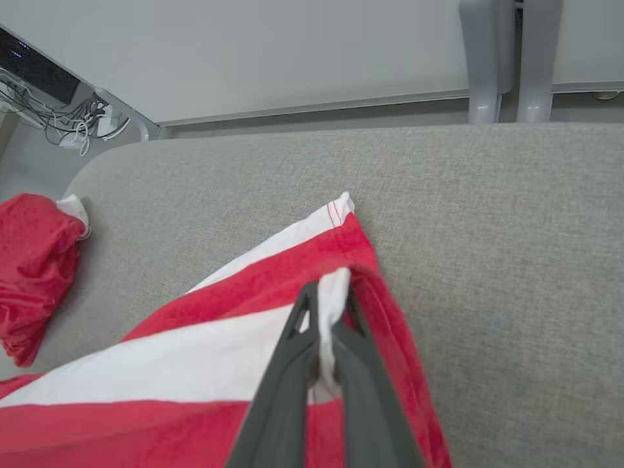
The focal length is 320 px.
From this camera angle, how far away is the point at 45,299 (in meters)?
0.303

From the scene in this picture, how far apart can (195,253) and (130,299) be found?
7.8 cm

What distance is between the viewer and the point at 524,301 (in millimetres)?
141

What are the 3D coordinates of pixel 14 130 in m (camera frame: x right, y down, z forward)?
(-1.838, -0.637, 2.012)

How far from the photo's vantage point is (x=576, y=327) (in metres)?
0.127

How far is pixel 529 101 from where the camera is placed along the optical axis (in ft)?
1.424

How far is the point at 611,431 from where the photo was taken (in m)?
0.108

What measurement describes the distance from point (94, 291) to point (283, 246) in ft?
0.759

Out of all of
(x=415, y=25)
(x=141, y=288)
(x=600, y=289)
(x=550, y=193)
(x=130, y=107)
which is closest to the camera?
(x=600, y=289)

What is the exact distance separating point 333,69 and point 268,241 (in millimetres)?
456

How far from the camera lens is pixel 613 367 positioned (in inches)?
4.56

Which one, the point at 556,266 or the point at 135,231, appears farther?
the point at 135,231

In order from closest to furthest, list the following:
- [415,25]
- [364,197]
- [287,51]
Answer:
1. [364,197]
2. [415,25]
3. [287,51]

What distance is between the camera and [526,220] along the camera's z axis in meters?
0.158

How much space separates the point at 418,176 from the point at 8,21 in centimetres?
104.5

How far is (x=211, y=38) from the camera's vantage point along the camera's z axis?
1.974 ft

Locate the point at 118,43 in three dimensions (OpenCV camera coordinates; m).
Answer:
(-0.410, -0.403, 0.708)

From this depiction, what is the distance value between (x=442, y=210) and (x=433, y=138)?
0.186 ft

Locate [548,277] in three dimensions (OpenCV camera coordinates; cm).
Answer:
(10.9, 2.0, 14.1)

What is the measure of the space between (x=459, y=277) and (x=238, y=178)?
0.202 m

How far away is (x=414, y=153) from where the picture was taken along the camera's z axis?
21.2cm

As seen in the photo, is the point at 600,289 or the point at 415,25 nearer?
the point at 600,289

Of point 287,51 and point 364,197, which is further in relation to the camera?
point 287,51
